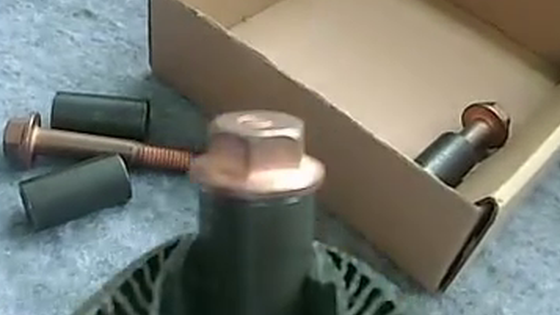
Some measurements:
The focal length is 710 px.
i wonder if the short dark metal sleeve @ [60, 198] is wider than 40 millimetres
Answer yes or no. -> No.
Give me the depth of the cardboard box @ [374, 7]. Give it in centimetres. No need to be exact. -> Close to 35 centimetres.
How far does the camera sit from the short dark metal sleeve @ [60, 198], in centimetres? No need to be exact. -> Roughly 23 centimetres from the viewpoint.
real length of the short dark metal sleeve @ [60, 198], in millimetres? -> I make the short dark metal sleeve @ [60, 198] about 35 millimetres.
